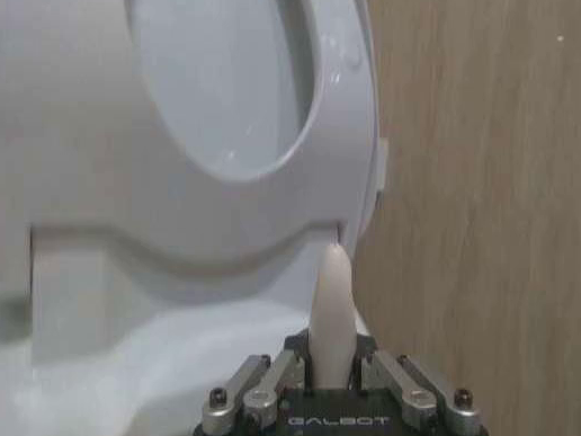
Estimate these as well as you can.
| depth of point (398,152) | 31.2 inches |
| camera proximity the handle seen at (331,296) vs point (232,51) | The handle seen at (331,296) |
| farther object (point (482,274) | the raised lid seen at (211,59)) | Point (482,274) |
| which farther point (21,216) vs point (444,341) | Point (444,341) |
| true distance point (232,51) to the handle seen at (331,296) | 12.8 inches |
| camera range to point (46,89) | 10.6 inches |
